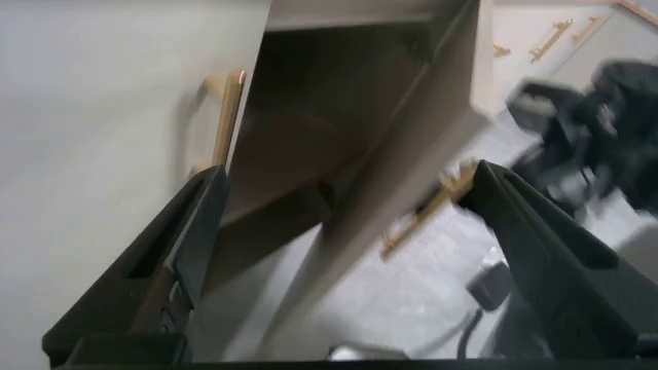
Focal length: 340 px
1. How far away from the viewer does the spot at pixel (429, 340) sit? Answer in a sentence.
The z-distance from the camera to the spot at pixel (429, 340) is 35.4 inches.
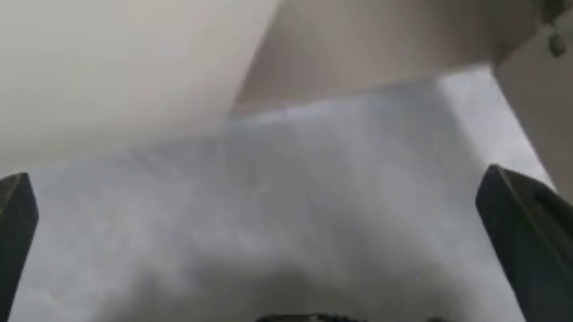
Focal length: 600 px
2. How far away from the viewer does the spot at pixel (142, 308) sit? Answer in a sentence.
The z-distance from the camera to the spot at pixel (142, 308) is 30.2 inches.
